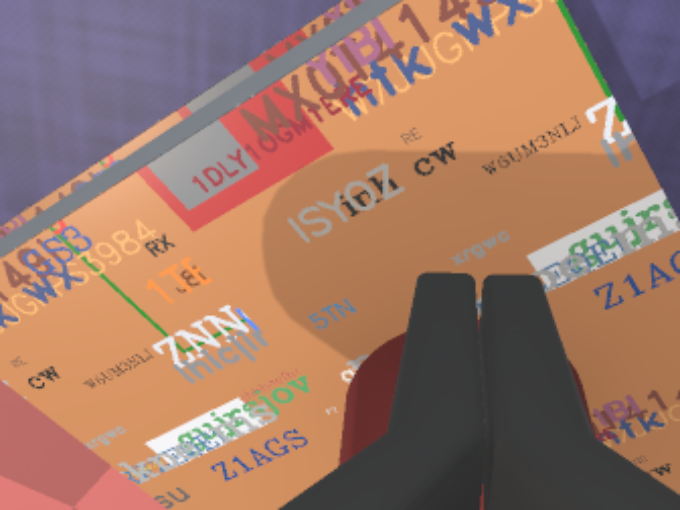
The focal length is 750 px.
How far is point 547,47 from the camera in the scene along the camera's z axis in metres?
0.103

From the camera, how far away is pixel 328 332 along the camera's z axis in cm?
13.8

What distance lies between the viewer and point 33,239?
0.433 ft

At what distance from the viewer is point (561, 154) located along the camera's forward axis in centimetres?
11.3

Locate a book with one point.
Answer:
(324, 249)

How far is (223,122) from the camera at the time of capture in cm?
11.5

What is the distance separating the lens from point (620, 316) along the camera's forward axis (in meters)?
0.130

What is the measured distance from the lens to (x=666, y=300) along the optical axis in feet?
0.417
